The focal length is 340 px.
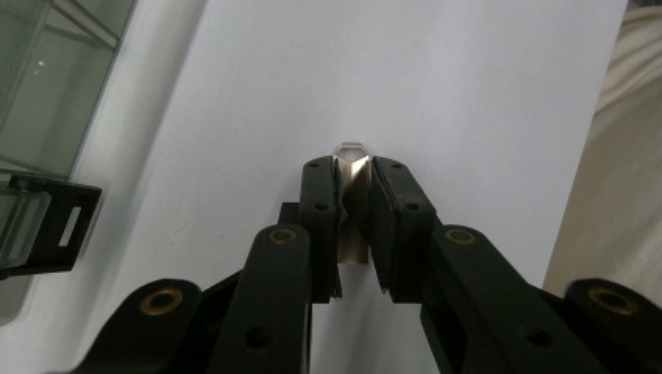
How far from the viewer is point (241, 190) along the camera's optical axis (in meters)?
0.112

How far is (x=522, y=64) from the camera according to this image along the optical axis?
4.57 inches

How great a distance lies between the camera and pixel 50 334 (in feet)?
0.356

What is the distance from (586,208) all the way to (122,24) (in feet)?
0.620

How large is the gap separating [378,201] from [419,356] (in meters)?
0.060

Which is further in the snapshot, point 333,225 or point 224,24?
point 224,24

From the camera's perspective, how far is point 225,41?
0.114 m

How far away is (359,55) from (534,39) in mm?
61

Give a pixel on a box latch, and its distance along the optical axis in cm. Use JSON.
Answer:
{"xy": [50, 226], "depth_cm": 9.4}

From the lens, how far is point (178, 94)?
11.3cm

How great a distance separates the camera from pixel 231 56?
0.114 m

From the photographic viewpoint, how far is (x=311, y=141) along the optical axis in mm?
113

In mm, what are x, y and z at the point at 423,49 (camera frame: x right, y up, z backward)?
(32, 47, -116)

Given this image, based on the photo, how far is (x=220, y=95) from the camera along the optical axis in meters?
0.113

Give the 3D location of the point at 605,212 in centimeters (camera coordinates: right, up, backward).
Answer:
(11.0, -1.0, -13.5)

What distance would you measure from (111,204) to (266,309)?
0.091m

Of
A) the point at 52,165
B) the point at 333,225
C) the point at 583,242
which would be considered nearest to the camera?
the point at 333,225

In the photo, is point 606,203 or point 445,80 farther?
point 606,203
